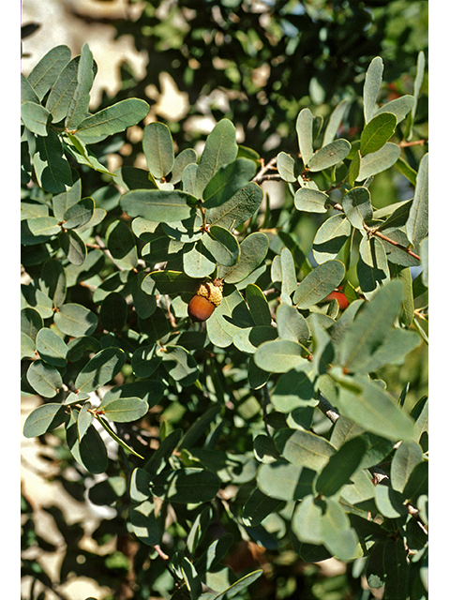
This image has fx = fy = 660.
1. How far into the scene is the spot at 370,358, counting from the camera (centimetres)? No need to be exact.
About 21cm.
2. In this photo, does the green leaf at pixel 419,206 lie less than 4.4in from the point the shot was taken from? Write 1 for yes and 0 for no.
0
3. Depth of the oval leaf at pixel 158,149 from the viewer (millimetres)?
Its depth is about 268mm.
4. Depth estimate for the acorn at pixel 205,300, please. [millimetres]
Around 264mm.
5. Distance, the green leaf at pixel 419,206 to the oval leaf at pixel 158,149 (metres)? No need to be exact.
About 0.11m.
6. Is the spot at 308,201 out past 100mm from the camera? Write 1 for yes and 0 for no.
1
